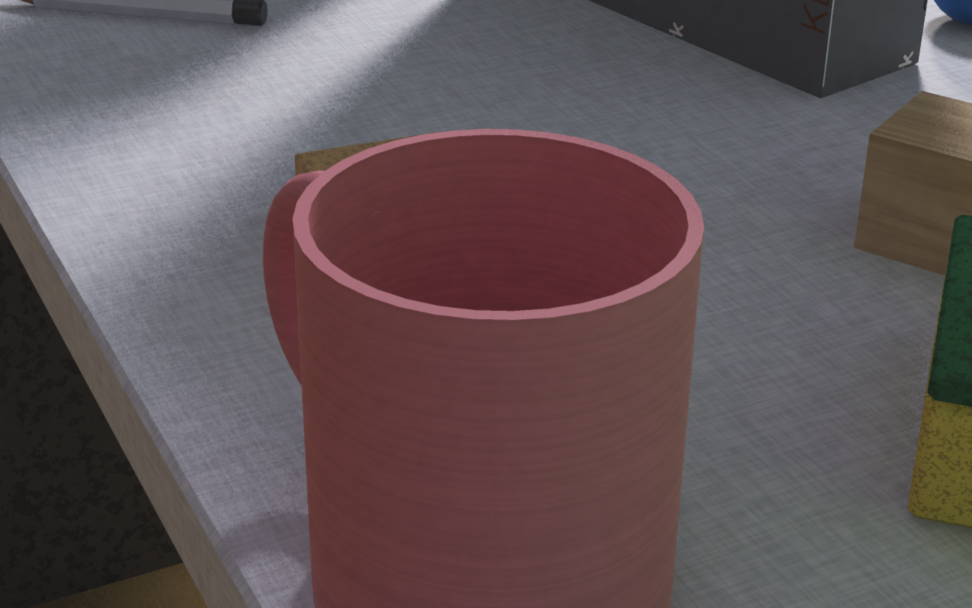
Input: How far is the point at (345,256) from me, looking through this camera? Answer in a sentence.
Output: Measured from the camera, the point at (345,256) is 356 millimeters away.
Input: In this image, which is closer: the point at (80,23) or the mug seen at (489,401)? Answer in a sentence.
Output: Comparing the point at (80,23) and the mug seen at (489,401), the smaller distance from the camera belongs to the mug seen at (489,401).
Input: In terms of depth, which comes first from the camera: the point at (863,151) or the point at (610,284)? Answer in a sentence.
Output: The nearer to the camera, of the point at (863,151) and the point at (610,284), is the point at (610,284).
